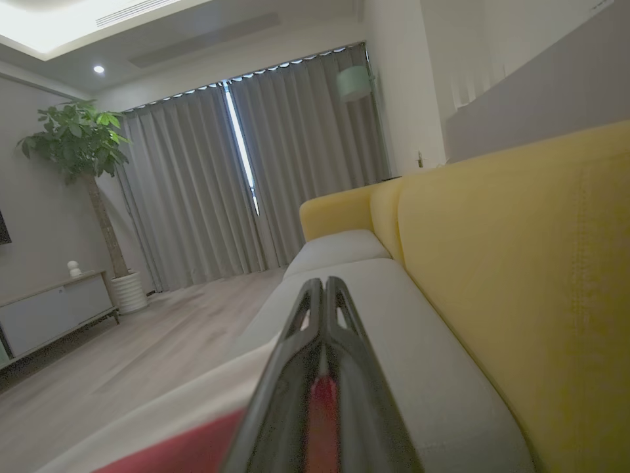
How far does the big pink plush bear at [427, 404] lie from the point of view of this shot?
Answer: Not in frame
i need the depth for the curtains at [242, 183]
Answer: 3.63 m
